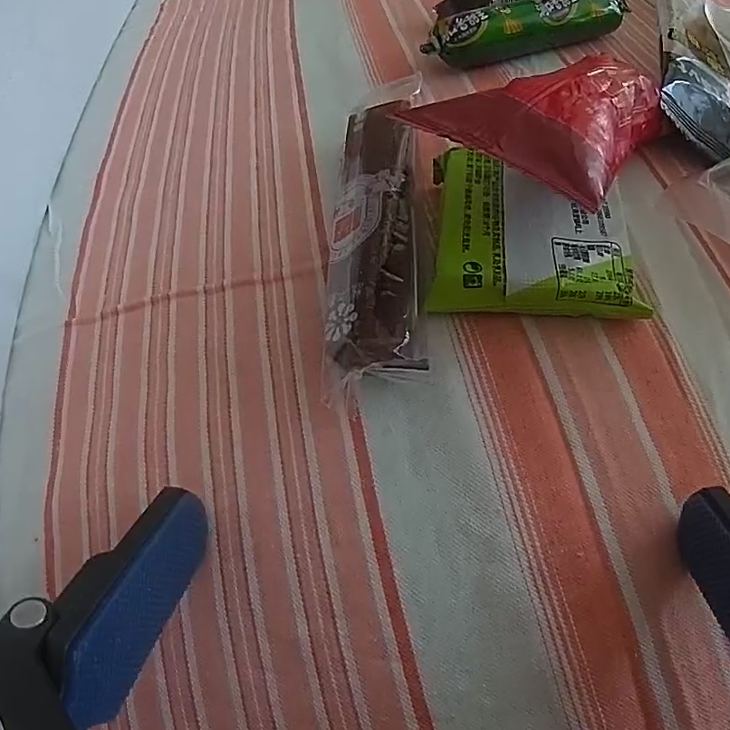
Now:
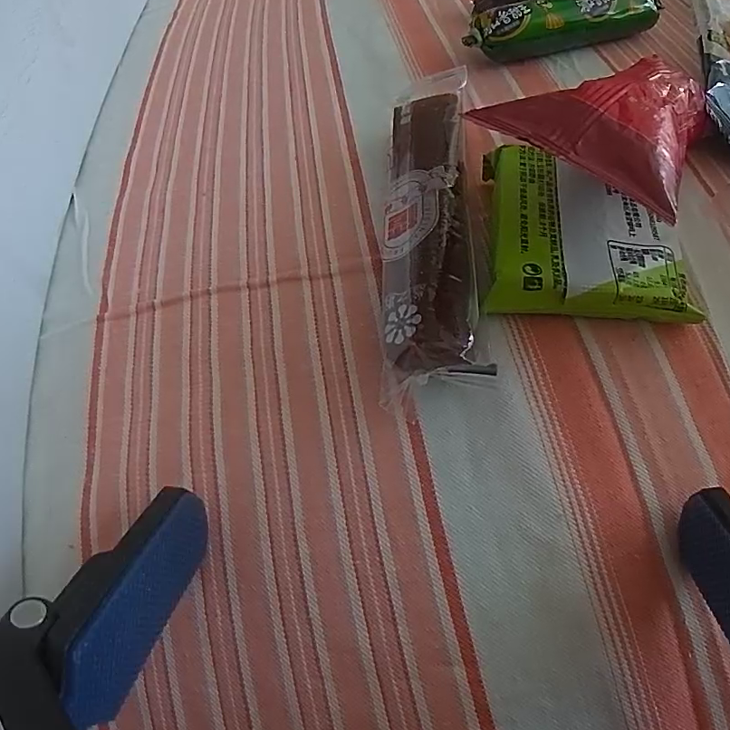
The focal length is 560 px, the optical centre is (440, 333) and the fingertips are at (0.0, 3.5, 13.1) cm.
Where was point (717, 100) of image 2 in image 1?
[674, 97]
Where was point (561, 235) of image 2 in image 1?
[504, 234]
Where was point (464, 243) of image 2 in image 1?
[407, 243]
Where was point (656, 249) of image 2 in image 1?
[602, 245]
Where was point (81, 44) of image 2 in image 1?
[60, 59]
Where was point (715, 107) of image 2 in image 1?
[671, 103]
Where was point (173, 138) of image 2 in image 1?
[144, 148]
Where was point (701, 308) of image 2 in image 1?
[650, 302]
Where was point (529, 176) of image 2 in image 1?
[475, 176]
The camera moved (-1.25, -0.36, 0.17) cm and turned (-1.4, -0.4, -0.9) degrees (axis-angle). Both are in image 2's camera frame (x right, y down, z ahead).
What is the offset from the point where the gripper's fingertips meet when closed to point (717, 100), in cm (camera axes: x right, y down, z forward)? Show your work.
Same point in image 1: (674, 97)
Lens distortion: too large to triangulate
Depth by eye ~ 16.3 cm
Right of the camera ~ 9.5 cm
Down from the camera ~ -8.0 cm
From the fingertips = (right, down, depth) - fingertips = (9.5, -8.0, 16.3) - (0.0, 3.5, 13.1) = (9.5, -11.5, 3.2) cm
Between the fingers? no
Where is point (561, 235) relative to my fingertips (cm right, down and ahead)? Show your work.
Same point in image 1: (504, 234)
Lens distortion: small
Corrected for the turn = (504, 234) rotated by (1.4, 0.4, 0.9) degrees = (510, 221)
Shift in x = 510 - 561 = -51 px
Pixels from centre = 510 - 440 = 70 px
Depth = (focal length * move right - pixels from centre * move ahead) / shift = (560 * (-1.25) - 70 * 0.17) / (-51) = (-700 - 11.9) / (-51) = -711.9 / (-51) = 14.0 cm
Right of the camera = (x - centre x) * depth / focal length = (561 - 440) * 14.0 / 560 = 3.0 cm
Down from the camera = (y - centre y) * depth / focal length = (235 - 333) * 14.0 / 560 = -2.5 cm
From the fingertips = (right, down, depth) - fingertips = (3.0, -2.5, 14.0) - (0.0, 3.5, 13.1) = (3.0, -6.0, 0.9) cm
Between the fingers? no
